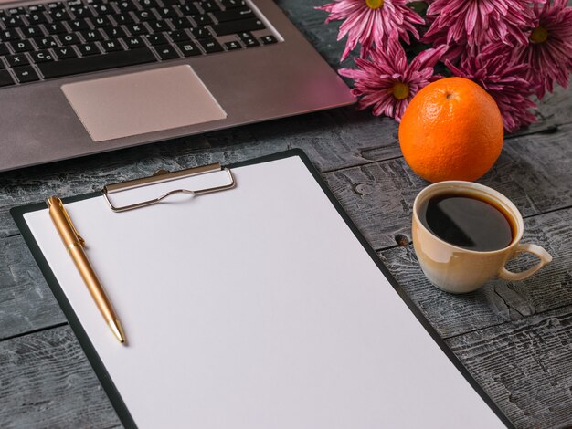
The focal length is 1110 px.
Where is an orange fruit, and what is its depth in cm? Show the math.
Position in the image: (451, 130)
Edge pixels: (417, 172), (484, 90)
Span in the image = √((484 - 417)² + (172 - 90)²) = 106 px
True span ≈ 8.2 cm
Distance = focal length × true span / span in the image = 1110 × 8.2 / 106 = 85.9 cm
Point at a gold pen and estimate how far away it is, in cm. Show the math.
Position in the image: (84, 264)
Edge pixels: (51, 196), (122, 342)
Span in the image = √((122 - 51)² + (342 - 196)²) = 162 px
True span ≈ 11.4 cm
Distance = focal length × true span / span in the image = 1110 × 11.4 / 162 = 78.1 cm
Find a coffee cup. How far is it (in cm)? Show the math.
Position in the image: (458, 241)
Edge pixels: (414, 212), (542, 266)
Span in the image = √((542 - 414)² + (266 - 212)²) = 139 px
True span ≈ 10.0 cm
Distance = focal length × true span / span in the image = 1110 × 10.0 / 139 = 79.9 cm
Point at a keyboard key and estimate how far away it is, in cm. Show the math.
Position in the image: (96, 63)
Edge pixels: (40, 70), (153, 55)
Span in the image = √((153 - 40)² + (70 - 55)²) = 114 px
True span ≈ 9.7 cm
Distance = focal length × true span / span in the image = 1110 × 9.7 / 114 = 94.4 cm
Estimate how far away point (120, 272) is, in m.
0.779
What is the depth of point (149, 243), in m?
0.802
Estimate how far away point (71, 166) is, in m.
0.874
